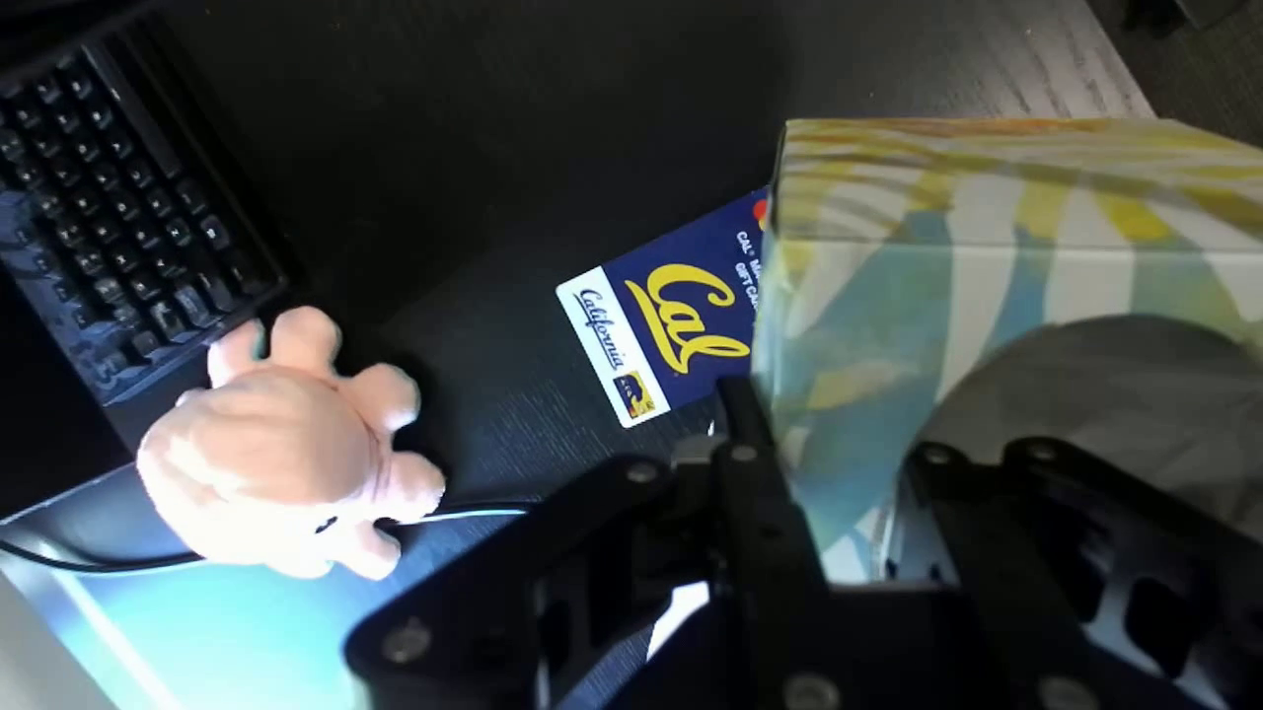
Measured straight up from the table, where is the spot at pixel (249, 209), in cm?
1.8
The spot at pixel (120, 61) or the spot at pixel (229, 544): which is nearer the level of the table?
spot at pixel (120, 61)
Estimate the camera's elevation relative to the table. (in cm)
39.9
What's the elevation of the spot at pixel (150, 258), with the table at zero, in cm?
3.6
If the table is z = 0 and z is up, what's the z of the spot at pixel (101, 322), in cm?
4.6
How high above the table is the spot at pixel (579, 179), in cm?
0.0
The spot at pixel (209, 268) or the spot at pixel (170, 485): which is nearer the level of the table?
spot at pixel (209, 268)
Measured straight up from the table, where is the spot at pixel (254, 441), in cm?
8.8
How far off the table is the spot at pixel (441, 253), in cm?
0.0
